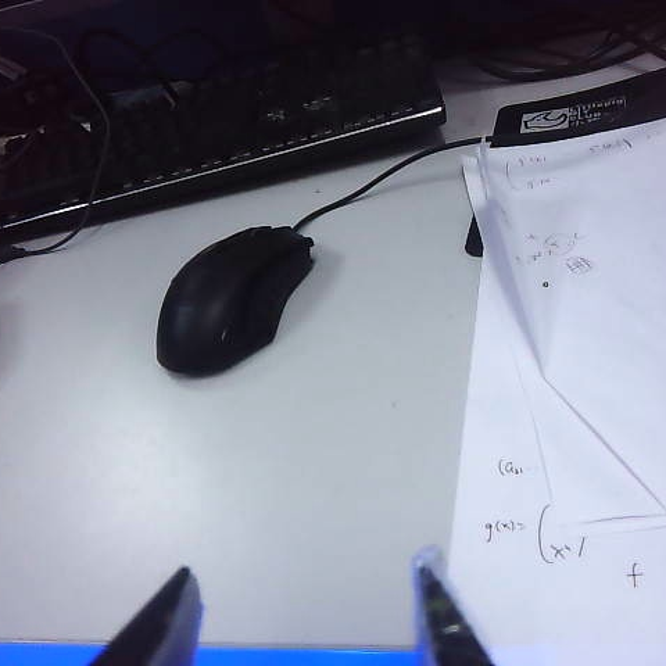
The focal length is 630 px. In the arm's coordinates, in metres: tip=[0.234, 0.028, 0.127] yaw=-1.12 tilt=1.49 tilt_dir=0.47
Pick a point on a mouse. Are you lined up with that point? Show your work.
Mouse: at (225, 299)
Going straight down, the gripper lands: below the image
Offset right in the image ≈ -0.090 m
Offset up in the image ≈ 0.220 m
Image right, in the arm's axes = (cos(yaw), sin(yaw)) = (cos(-1.12), sin(-1.12)) = (0.436, -0.900)
Image up, in the arm's axes = (-sin(yaw), cos(yaw)) = (0.900, 0.436)
Move = offset right * image right + offset up * image up = -0.090 * (0.436, -0.900) + 0.220 * (0.900, 0.436) = (0.159, 0.177) m
New position = tip + move = (0.234, 0.028) + (0.159, 0.177) = (0.393, 0.205) m
Length of the move = sqrt(0.159^2 + 0.177^2) = 0.238 m
Lined up (within 0.02 m)? 0.238 >= 0.02, so no
